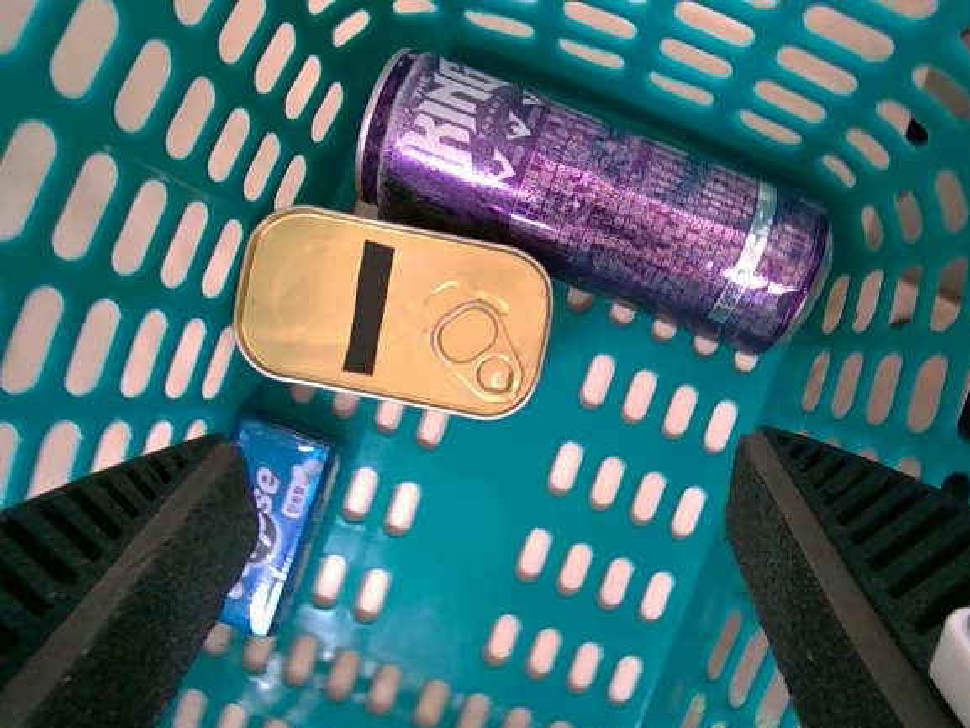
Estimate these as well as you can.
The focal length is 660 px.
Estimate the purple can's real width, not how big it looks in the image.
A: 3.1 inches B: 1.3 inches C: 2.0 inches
C
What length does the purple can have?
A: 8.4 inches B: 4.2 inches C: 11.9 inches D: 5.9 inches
D
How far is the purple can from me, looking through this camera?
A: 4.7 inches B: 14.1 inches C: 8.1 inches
C
